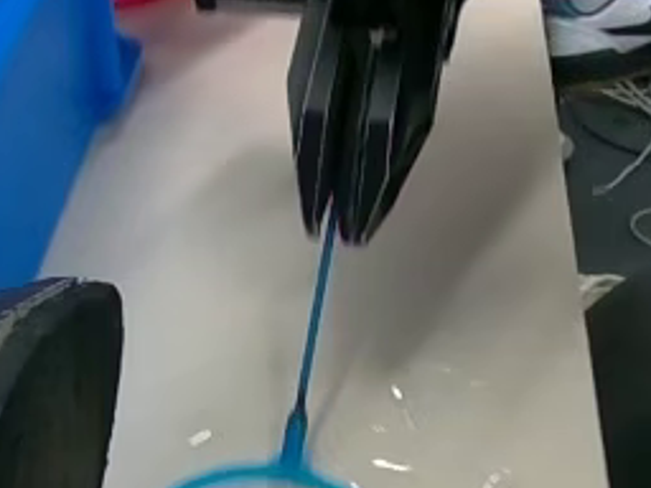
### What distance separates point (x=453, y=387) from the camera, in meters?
Roughly 0.286 m.

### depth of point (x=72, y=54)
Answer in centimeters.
Roughly 29.6 cm.

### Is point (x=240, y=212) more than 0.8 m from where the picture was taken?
No.

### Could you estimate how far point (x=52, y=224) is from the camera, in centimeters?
Roughly 30.1 cm.

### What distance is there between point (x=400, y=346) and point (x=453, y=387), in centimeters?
Roughly 2.1 cm.

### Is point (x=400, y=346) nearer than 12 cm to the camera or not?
No.

